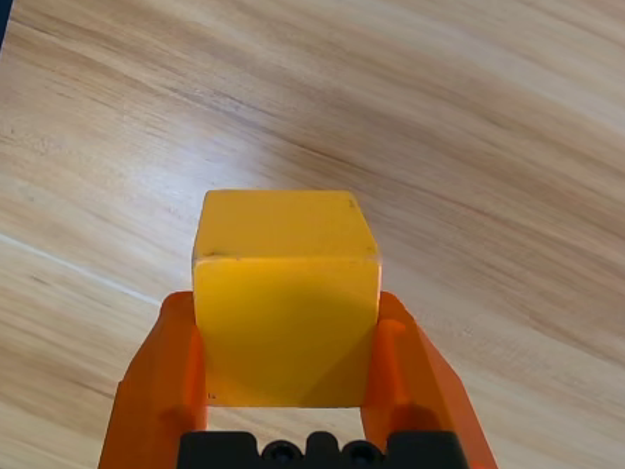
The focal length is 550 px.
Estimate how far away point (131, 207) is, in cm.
25.9
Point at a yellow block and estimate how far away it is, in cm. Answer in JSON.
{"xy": [285, 261], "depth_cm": 11.8}
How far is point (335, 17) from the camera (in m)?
0.226
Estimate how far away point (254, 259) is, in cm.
11.8
